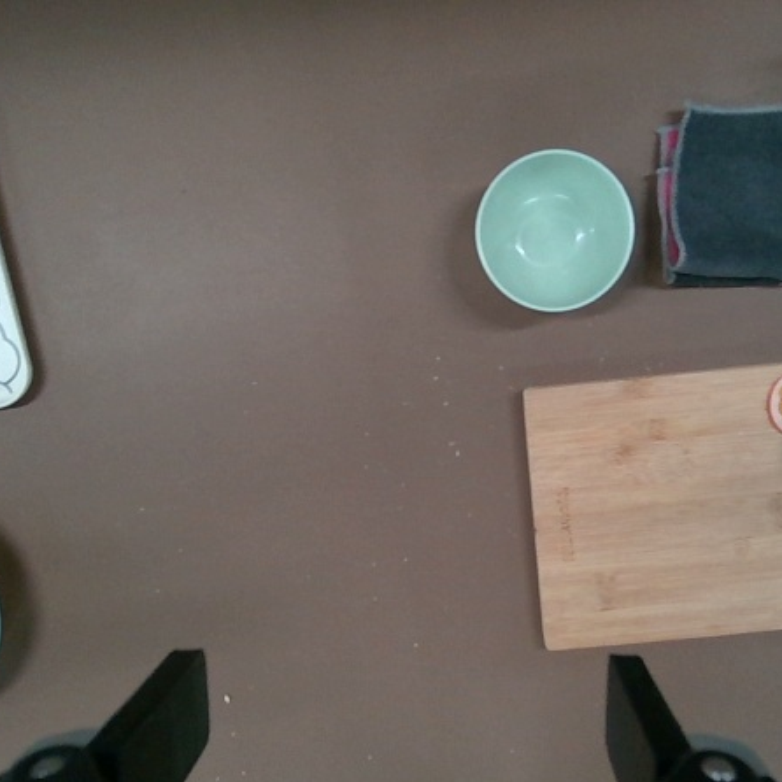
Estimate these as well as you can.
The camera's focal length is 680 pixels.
estimated depth of the grey cloth at [732, 162] (mm) = 542
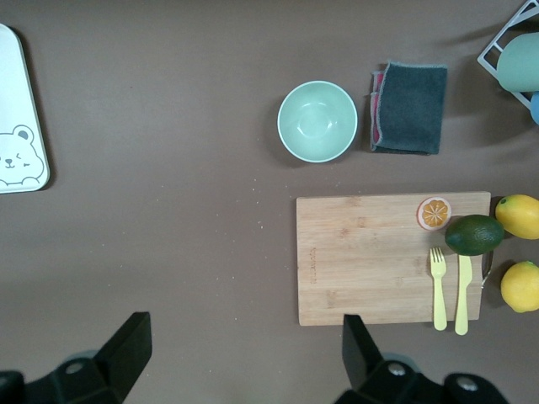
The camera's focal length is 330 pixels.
estimated depth of the green bowl at [317, 118] (mm) = 527
